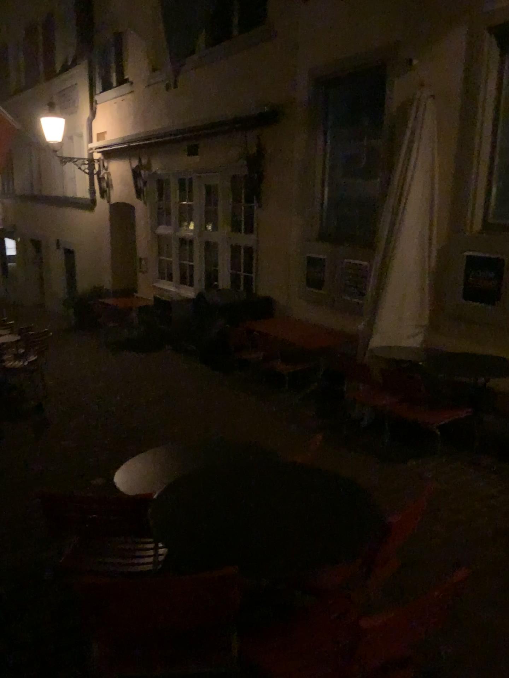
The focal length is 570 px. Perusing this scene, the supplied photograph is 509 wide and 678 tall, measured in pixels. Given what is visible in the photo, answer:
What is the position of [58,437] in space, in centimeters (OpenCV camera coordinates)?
(-169, 91, 490)

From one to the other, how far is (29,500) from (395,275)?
133 inches

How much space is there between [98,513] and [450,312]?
3699mm

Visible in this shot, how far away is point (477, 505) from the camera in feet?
11.4

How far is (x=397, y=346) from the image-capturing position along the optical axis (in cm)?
500

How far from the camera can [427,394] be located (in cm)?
463

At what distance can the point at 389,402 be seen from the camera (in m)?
4.21

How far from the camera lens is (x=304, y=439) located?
15.3 feet

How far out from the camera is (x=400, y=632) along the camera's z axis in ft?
4.75

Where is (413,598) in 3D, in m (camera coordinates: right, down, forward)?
(0.73, 1.22, 2.59)

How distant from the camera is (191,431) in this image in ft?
16.4

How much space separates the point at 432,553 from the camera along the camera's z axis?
9.92ft

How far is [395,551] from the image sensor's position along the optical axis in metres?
1.96

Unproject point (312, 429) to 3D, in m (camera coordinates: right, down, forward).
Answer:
(0.51, 0.85, 4.91)
